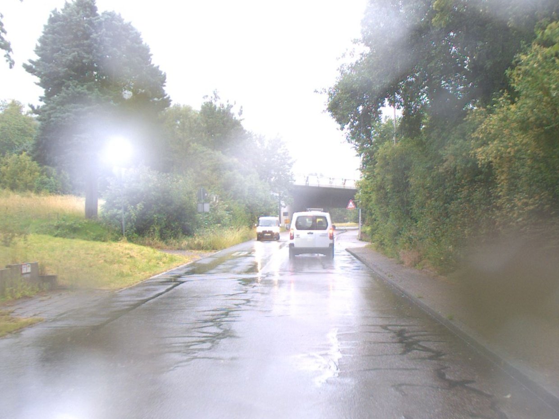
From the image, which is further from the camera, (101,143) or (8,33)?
(101,143)

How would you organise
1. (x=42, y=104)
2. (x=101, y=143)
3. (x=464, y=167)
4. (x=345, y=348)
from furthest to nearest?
(x=42, y=104)
(x=101, y=143)
(x=464, y=167)
(x=345, y=348)

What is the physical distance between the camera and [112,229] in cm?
3667

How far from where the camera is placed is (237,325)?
35.8ft

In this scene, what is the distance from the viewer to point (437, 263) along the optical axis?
58.8 feet

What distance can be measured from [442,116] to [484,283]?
8792 millimetres

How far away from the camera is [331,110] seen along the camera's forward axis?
22.8 metres

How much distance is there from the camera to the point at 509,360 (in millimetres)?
7390

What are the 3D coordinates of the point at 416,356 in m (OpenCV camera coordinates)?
(1.57, 1.61, 8.25)

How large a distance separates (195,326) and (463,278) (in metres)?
6.80

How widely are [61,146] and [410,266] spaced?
80.1 feet

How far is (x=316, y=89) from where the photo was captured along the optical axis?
74.6 ft

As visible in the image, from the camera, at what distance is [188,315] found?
12.0 metres

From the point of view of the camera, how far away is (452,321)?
33.9ft

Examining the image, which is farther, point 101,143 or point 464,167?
point 101,143

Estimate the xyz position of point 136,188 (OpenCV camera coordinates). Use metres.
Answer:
(-7.02, -0.98, 36.49)

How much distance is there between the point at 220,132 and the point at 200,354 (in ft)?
237

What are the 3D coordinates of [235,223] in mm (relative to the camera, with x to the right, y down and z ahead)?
(-3196, 991, 53327)

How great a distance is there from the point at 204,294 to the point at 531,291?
7246mm

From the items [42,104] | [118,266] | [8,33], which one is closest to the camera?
[8,33]

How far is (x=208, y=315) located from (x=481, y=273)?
5599 millimetres

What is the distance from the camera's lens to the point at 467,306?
11718 millimetres

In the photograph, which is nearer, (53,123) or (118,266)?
(118,266)
